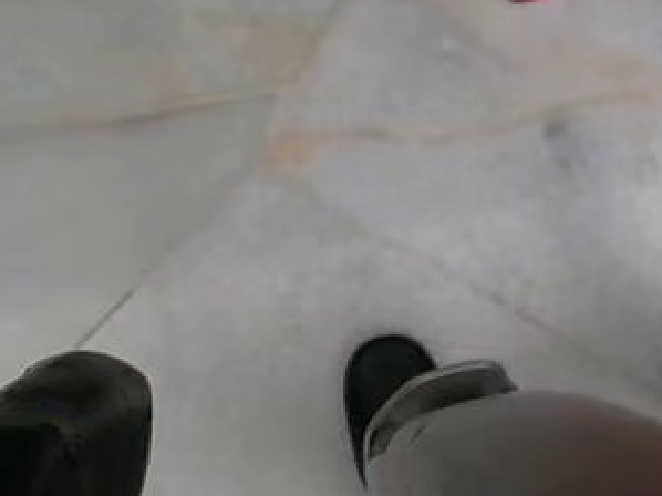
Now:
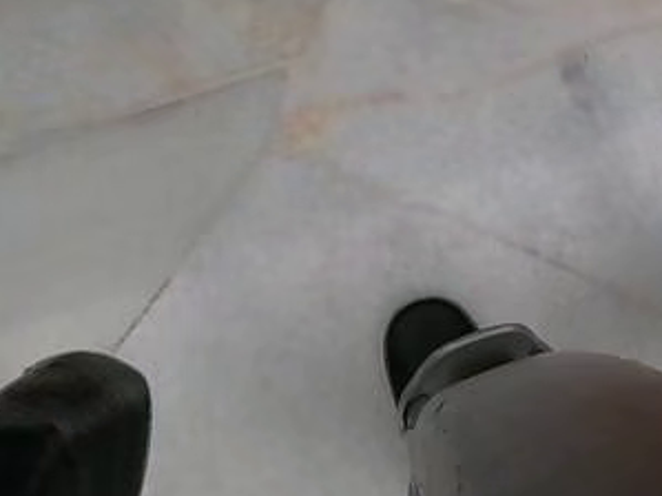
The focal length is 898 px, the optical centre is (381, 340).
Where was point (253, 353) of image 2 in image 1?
[211, 372]
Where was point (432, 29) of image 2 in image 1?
[424, 73]
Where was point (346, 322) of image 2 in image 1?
[308, 350]
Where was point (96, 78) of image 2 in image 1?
[83, 80]
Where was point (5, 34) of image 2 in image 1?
out of view
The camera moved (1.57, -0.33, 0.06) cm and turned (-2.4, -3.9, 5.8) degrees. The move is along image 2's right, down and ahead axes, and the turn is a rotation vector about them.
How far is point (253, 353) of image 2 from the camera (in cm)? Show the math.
Match in image 1: (211, 372)
Lens distortion: small
Without the rotation = (211, 372) rotated by (2.4, 3.9, -5.8) degrees = (276, 348)
Shift in x = 276 - 253 = 23 px
Pixels from centre = 276 - 381 = -105 px
Depth = (focal length × move right - pixels from centre × move ahead) / shift = (898 × 1.57 - (-105) × 0.06) / 23 = (1409.86 - (-6.3)) / 23 = 1416.16 / 23 = 61.6 cm
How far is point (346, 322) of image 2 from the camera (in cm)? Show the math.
Match in image 1: (308, 350)
Lens distortion: small
Without the rotation = (308, 350) rotated by (2.4, 3.9, -5.8) degrees = (369, 317)
Shift in x = 369 - 346 = 23 px
Pixels from centre = 369 - 381 = -12 px
Depth = (focal length × move right - pixels from centre × move ahead) / shift = (898 × 1.57 - (-12) × 0.06) / 23 = (1409.86 - (-0.72)) / 23 = 1410.58 / 23 = 61.3 cm
